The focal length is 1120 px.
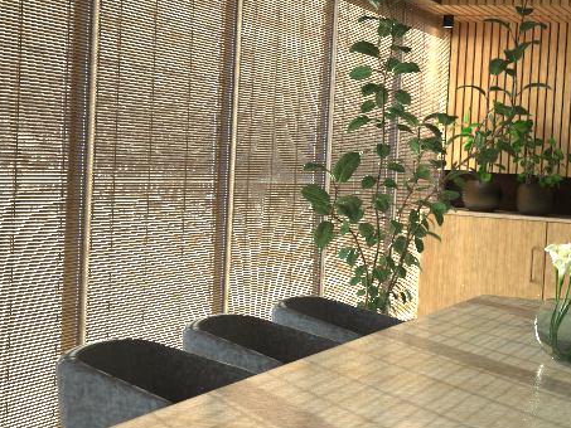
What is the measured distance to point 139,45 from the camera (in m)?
5.88

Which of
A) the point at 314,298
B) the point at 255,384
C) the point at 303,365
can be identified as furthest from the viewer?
the point at 314,298

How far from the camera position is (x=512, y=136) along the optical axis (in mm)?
10451

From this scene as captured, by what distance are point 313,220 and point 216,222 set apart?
1.27 meters

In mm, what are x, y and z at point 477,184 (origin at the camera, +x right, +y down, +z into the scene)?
(1758, -272, 10150)

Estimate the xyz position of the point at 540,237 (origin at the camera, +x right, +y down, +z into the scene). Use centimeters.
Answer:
(226, 21, 976)

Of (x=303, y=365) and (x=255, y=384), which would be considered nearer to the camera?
(x=255, y=384)

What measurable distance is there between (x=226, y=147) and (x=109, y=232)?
4.18ft

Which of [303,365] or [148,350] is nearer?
[303,365]

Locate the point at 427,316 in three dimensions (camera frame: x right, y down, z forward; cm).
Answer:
(72, 52, 563)

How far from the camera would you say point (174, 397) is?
4595 mm

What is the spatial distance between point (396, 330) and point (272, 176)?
2.46 metres

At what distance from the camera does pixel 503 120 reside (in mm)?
10694

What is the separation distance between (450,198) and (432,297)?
2161 mm

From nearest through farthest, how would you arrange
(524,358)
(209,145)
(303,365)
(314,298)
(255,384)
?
1. (255,384)
2. (303,365)
3. (524,358)
4. (314,298)
5. (209,145)

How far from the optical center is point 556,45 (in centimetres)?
1025

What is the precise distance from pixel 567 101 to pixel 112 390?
718 cm

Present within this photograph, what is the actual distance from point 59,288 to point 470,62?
6.19 meters

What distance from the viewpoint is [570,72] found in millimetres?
10198

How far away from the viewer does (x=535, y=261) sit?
979cm

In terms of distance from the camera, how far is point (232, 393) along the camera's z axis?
367 cm

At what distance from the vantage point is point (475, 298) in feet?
21.2

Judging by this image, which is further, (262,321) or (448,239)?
(448,239)
